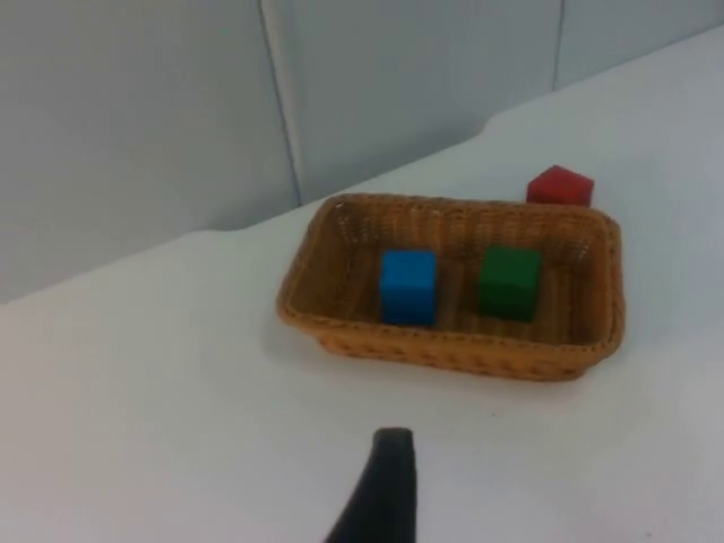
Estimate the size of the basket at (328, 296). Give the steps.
True size ≈ 29.1 cm
Opposite edges: (287, 276), (622, 297)
Size in pixels = √((622 − 287)² + (297 − 276)²) = 336 px
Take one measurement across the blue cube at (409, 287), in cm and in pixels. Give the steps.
True size ≈ 4.8 cm
Opposite edges: (380, 287), (434, 288)
Size in pixels = √((434 − 380)² + (288 − 287)²) = 54 px
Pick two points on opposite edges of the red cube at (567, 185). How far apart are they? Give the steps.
True size ≈ 6.4 cm
Opposite edges: (530, 182), (593, 187)
Size in pixels = √((593 − 530)² + (187 − 182)²) = 63 px
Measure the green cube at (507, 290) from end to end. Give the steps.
True size ≈ 6.5 cm
Opposite edges: (504, 318), (512, 248)
Size in pixels = √((512 − 504)² + (318 − 248)²) = 70 px
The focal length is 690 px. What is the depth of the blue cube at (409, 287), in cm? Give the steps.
Distance = focal length × true size ÷ size in pixels = 690 × 4.8 ÷ 54 = 61.3 cm
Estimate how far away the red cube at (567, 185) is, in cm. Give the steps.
Distance = focal length × true size ÷ size in pixels = 690 × 6.4 ÷ 63 = 70.1 cm
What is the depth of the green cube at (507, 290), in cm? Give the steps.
Distance = focal length × true size ÷ size in pixels = 690 × 6.5 ÷ 70 = 64.1 cm
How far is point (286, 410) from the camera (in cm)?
60.2
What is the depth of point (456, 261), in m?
0.712
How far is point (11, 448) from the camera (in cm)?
59.5
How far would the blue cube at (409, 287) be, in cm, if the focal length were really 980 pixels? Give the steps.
Distance = focal length × true size ÷ size in pixels = 980 × 4.8 ÷ 54 = 87.1 cm
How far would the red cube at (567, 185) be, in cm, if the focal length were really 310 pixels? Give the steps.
Distance = focal length × true size ÷ size in pixels = 310 × 6.4 ÷ 63 = 31.5 cm
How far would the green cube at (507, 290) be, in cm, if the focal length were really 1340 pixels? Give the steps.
Distance = focal length × true size ÷ size in pixels = 1340 × 6.5 ÷ 70 = 124.4 cm
